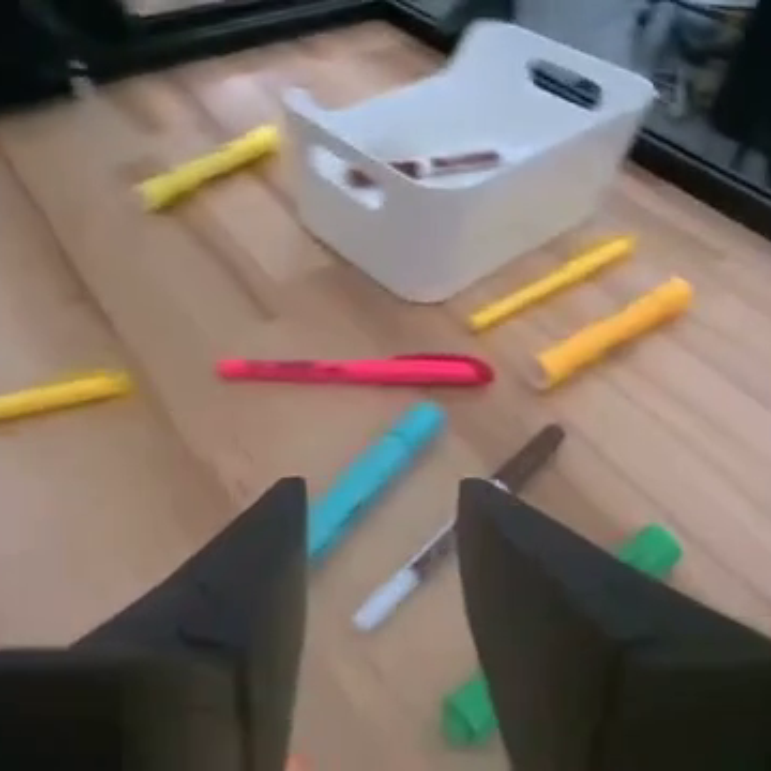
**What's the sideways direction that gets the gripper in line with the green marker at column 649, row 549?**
right

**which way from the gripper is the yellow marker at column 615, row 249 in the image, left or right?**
right

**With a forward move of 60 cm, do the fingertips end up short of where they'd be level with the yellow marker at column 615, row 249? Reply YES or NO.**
NO

